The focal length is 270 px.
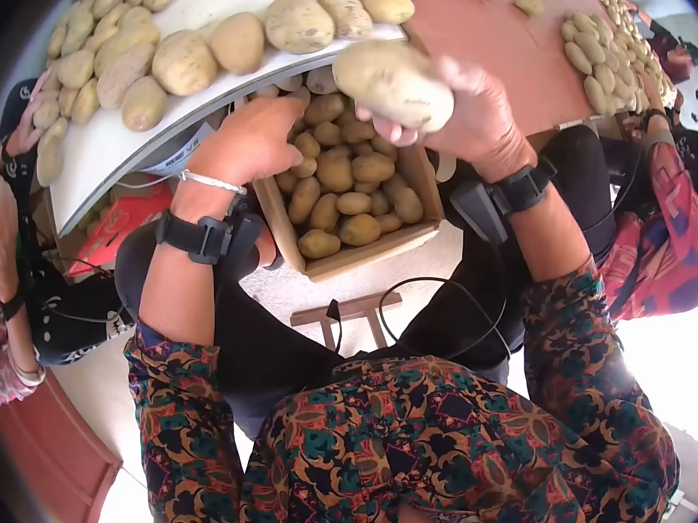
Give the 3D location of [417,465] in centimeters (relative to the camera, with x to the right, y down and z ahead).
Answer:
(4.8, 15.4, 15.3)

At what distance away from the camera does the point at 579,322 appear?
185mm

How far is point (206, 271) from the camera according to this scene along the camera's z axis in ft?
0.692

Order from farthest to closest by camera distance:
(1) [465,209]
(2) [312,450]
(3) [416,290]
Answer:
(3) [416,290], (1) [465,209], (2) [312,450]

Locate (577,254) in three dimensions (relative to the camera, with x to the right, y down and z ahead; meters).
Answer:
(0.222, -0.008, 0.192)

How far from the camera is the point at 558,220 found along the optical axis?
19.5 centimetres

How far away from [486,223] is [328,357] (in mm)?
266

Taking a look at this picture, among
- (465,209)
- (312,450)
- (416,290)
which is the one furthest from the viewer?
(416,290)

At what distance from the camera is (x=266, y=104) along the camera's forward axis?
0.203 meters

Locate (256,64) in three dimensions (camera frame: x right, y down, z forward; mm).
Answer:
(-109, -218, 225)

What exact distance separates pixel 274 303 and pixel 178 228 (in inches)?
21.35

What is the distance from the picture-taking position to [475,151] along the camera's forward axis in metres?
0.210

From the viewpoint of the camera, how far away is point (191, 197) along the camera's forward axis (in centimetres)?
17.1

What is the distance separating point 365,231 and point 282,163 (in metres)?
0.296

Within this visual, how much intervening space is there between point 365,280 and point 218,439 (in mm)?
568

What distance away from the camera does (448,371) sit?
24.1cm

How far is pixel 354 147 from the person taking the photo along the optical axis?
0.543m

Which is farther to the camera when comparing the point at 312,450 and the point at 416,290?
the point at 416,290

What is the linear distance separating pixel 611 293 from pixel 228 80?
857 millimetres

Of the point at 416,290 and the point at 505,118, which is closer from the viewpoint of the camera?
the point at 505,118

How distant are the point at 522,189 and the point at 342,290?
561 mm

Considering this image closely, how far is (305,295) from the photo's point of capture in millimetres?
708
